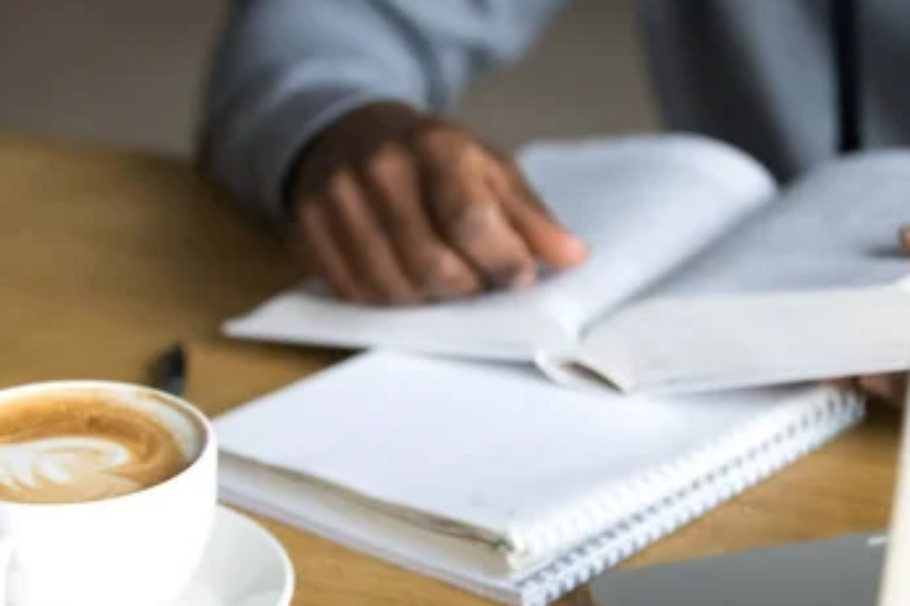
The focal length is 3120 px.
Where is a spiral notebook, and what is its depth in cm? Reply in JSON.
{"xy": [507, 468], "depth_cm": 121.7}
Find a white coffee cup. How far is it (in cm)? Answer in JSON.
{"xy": [72, 539], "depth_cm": 105.8}
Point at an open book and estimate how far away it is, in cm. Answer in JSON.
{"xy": [714, 263], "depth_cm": 133.4}
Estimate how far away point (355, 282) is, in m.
1.383
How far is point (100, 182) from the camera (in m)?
1.565
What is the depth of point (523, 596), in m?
1.150
